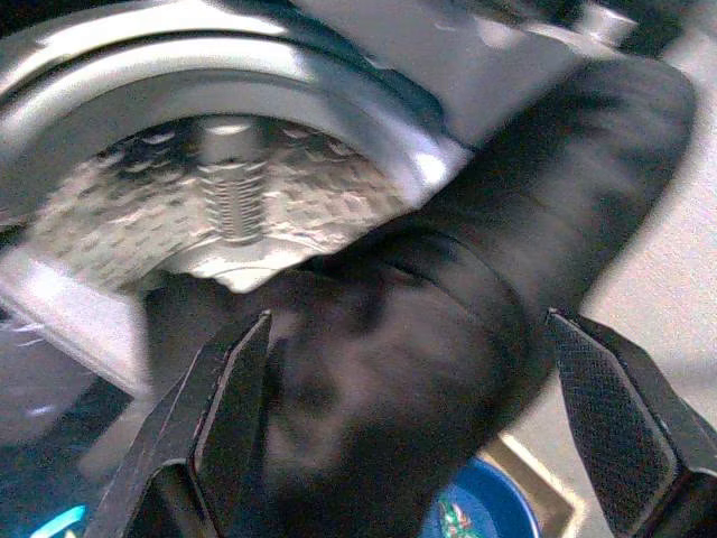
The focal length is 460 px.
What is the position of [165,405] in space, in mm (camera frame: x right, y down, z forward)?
(-33, 24, 77)

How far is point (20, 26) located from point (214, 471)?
0.42m

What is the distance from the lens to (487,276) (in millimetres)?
135

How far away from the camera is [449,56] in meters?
0.28

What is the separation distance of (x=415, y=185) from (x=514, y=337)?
27.8cm

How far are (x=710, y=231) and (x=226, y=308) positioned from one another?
1.341ft

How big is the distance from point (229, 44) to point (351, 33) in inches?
5.34

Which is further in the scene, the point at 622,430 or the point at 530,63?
the point at 530,63

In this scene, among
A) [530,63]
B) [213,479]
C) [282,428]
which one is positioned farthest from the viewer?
[530,63]

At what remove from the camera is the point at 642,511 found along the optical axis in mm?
73

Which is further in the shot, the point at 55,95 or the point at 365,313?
the point at 55,95

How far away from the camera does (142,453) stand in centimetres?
6.9

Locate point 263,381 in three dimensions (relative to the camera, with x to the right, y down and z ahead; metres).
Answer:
(-0.024, 0.029, 0.112)

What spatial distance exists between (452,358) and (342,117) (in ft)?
1.20

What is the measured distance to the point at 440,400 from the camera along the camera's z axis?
0.384 ft

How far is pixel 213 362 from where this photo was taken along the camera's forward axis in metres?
0.09

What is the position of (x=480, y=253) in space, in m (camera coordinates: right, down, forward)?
(0.037, -0.003, 0.139)

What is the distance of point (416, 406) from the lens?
0.11 metres

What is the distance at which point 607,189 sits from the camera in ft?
0.53

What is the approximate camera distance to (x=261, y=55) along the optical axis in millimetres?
431

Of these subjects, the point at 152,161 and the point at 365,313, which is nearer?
the point at 365,313

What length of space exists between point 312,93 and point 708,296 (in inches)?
16.20

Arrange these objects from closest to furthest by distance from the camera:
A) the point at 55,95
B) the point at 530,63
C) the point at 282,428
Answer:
the point at 282,428
the point at 530,63
the point at 55,95
